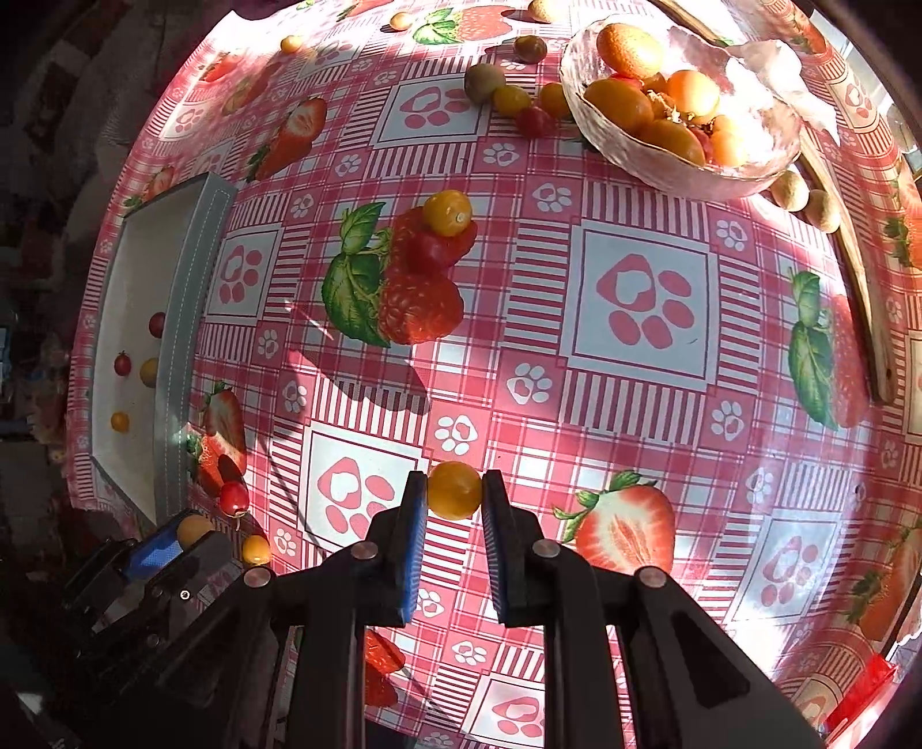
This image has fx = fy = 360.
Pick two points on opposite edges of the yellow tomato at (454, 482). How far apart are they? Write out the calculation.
True size ≈ 2.2 cm
Edge pixels: (454, 461), (454, 521)
Apparent size = 521 - 461 = 60 px
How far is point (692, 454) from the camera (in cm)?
13.5
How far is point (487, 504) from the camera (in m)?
0.10
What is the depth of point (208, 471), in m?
0.22
